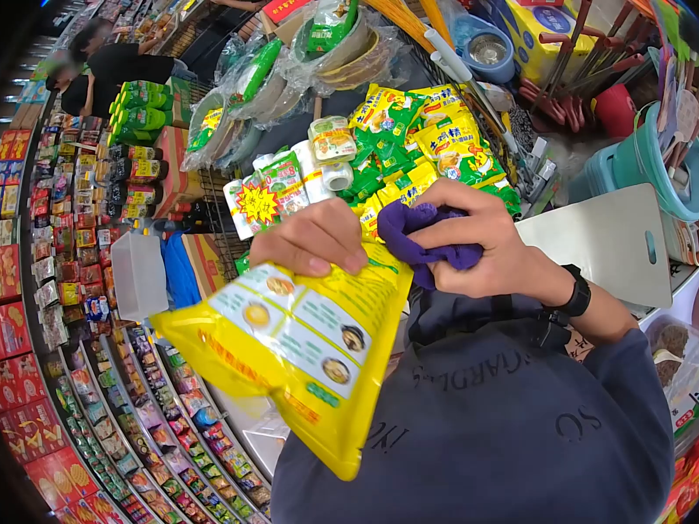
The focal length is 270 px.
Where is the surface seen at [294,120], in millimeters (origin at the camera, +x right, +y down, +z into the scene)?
(-186, -467, 791)

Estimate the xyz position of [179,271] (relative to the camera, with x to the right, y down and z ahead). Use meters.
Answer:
(-0.571, 0.032, 0.766)

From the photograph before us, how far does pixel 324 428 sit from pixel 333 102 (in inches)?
33.90

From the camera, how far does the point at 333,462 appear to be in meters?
0.107

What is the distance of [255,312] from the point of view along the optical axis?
135 mm

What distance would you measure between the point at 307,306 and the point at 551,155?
1.403 meters

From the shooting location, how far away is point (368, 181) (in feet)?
2.221

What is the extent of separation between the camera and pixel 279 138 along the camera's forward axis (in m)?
0.833

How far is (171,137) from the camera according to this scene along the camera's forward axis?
0.741 meters

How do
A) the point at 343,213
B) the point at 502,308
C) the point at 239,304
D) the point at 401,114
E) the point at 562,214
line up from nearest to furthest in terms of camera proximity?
the point at 239,304
the point at 343,213
the point at 502,308
the point at 401,114
the point at 562,214

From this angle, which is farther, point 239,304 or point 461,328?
point 461,328

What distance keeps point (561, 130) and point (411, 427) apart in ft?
4.467

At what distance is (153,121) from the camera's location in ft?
2.254

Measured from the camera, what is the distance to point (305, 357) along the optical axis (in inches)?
4.96

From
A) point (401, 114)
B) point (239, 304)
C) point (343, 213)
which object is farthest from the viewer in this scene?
point (401, 114)

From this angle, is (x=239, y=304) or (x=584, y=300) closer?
(x=239, y=304)

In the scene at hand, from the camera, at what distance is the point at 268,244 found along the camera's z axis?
0.546 ft

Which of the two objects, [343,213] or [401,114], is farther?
[401,114]

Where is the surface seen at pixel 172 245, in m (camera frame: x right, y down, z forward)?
(-0.616, -0.058, 0.786)

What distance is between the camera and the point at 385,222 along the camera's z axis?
0.216 m

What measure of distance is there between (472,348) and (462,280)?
0.159 metres

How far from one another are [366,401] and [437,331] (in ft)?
0.955

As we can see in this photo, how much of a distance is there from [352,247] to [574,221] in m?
0.878
